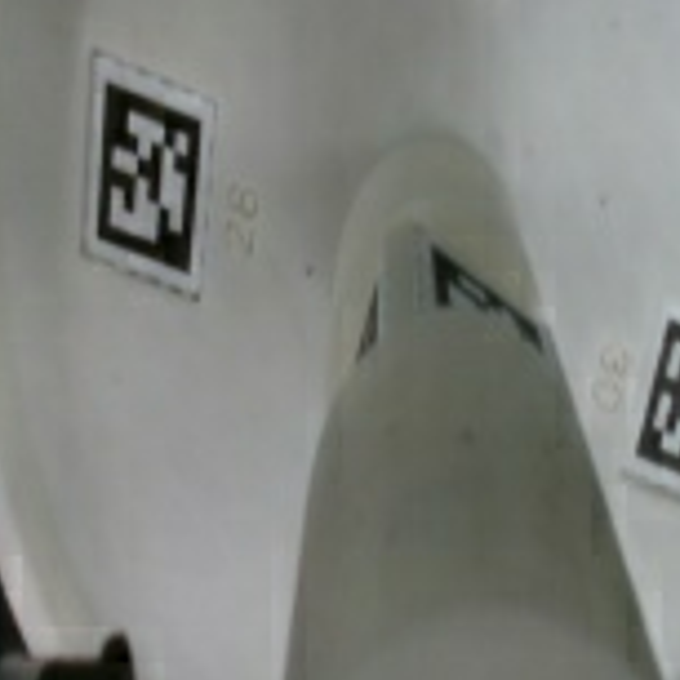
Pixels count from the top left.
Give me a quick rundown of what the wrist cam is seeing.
A pale, smooth rounded post runs up from the bottom of the frame over a whitish surface, with parts of a black marking visible on it. Printed square markers sit on the surface to either side, the right one cut off by the frame edge. A dark piece pokes in at the bottom left corner, and the image is fairly blurry.
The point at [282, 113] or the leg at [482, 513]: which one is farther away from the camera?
the point at [282, 113]
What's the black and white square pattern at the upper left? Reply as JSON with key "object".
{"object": "fiducial marker"}
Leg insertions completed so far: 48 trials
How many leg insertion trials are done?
48 trials of leg insertion are done so far.
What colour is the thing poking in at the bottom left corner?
Black or very dark
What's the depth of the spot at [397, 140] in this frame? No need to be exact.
roughly 145 millimeters
